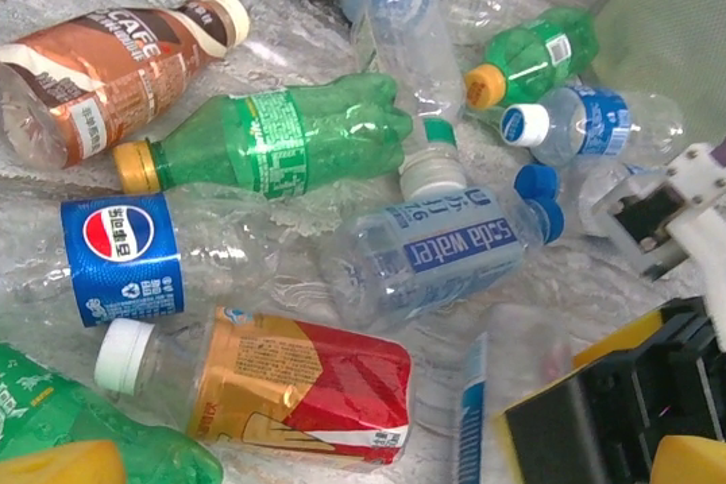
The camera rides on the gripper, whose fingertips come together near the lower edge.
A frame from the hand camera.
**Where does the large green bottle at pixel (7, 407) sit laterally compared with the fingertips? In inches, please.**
It comes to 4.9 in to the left.

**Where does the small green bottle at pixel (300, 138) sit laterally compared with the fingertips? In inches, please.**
It comes to 1.7 in to the left.

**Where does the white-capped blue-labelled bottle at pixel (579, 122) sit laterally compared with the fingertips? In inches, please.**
It comes to 5.6 in to the right.

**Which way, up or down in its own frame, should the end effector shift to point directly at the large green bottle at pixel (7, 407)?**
Shift down.

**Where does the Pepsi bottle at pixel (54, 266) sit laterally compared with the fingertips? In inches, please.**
It comes to 5.1 in to the left.

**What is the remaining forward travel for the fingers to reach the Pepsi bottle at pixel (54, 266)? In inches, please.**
The Pepsi bottle at pixel (54, 266): 4.5 in.

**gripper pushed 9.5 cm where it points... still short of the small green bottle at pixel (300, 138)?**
Yes

